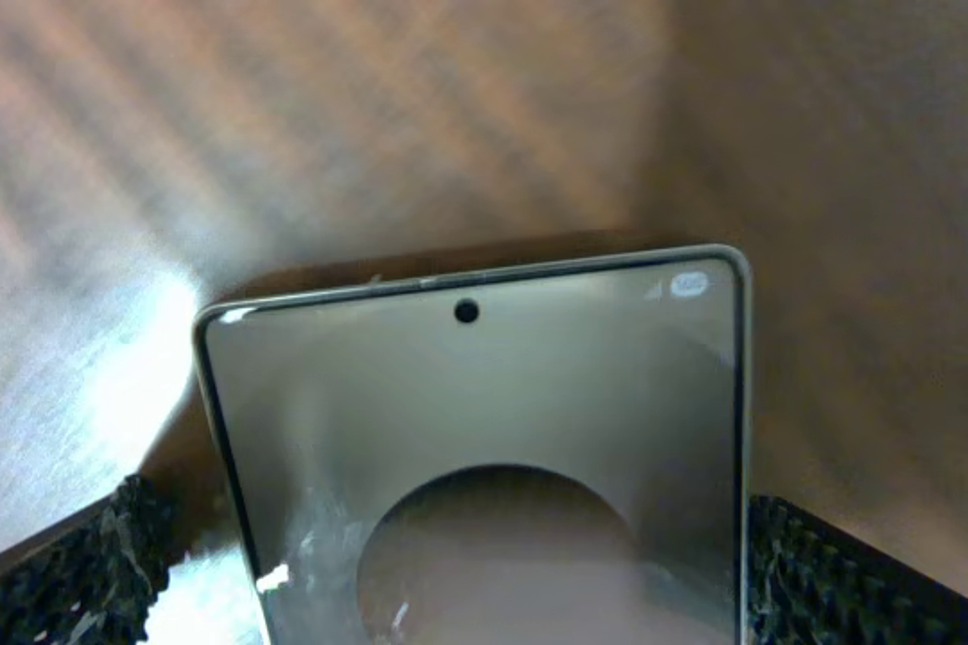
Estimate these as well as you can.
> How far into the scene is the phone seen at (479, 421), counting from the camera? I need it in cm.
Around 9.2cm.
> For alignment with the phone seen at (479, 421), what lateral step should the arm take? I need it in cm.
Right: 0.4cm.
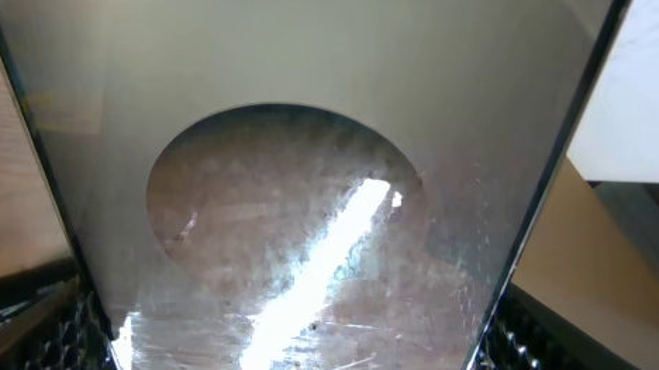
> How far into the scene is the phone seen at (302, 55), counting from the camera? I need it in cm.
Around 6.7cm.
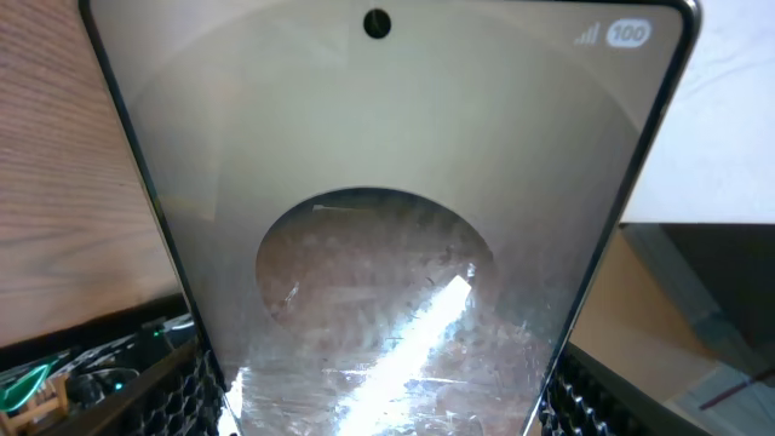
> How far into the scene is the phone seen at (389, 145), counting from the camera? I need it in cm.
Around 6.3cm.
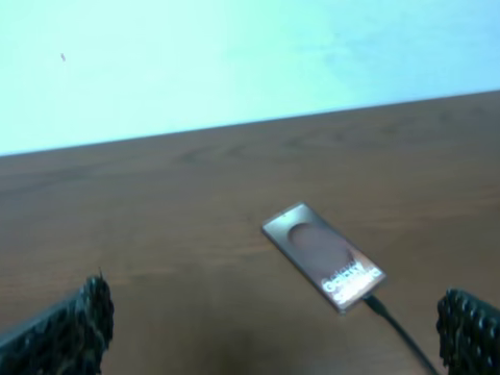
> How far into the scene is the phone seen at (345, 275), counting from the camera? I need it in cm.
Around 39.9cm.
